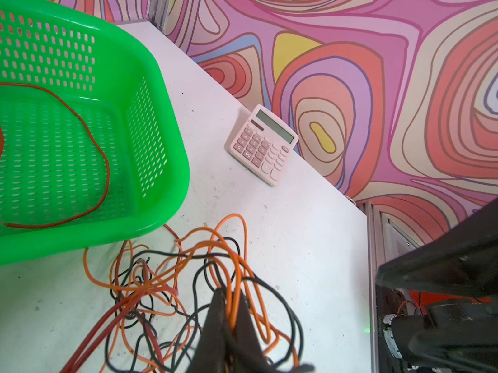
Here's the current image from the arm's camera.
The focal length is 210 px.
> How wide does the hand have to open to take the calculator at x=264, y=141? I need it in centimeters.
About 11.7 centimeters, judging by the image.
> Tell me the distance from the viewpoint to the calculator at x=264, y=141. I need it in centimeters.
The calculator at x=264, y=141 sits about 43.4 centimeters away.
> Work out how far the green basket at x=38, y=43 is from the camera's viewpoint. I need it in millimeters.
246 millimeters.
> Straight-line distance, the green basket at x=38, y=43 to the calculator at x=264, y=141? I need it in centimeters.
Around 36.4 centimeters.
